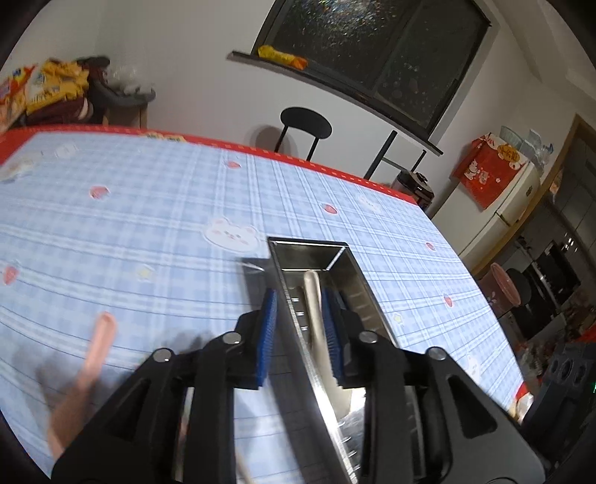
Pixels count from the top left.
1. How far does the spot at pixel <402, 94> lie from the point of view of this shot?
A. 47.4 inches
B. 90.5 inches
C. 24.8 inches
A.
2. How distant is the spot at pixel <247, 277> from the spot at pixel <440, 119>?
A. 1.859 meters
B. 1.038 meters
A.
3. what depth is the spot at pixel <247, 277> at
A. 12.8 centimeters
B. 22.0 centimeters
B.
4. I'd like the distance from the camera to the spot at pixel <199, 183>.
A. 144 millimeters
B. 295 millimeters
B.
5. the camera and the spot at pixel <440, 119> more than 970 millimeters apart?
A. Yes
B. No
A.
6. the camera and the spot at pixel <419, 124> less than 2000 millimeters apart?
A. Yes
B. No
A.
